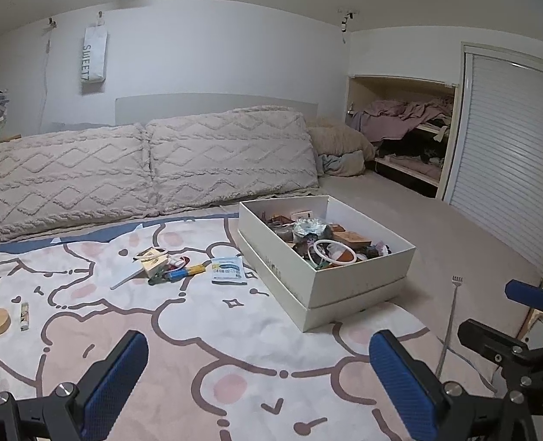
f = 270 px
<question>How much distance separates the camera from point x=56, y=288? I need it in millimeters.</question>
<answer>Somewhere near 411 mm.</answer>
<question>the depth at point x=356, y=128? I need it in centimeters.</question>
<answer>About 160.1 cm.</answer>
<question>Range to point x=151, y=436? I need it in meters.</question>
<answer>Maybe 0.201 m.</answer>
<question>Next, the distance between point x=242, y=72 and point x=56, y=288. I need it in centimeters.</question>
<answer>Roughly 134.3 cm.</answer>
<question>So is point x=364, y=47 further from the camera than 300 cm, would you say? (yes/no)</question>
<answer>No.</answer>
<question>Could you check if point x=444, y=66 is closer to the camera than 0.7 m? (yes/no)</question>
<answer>No.</answer>
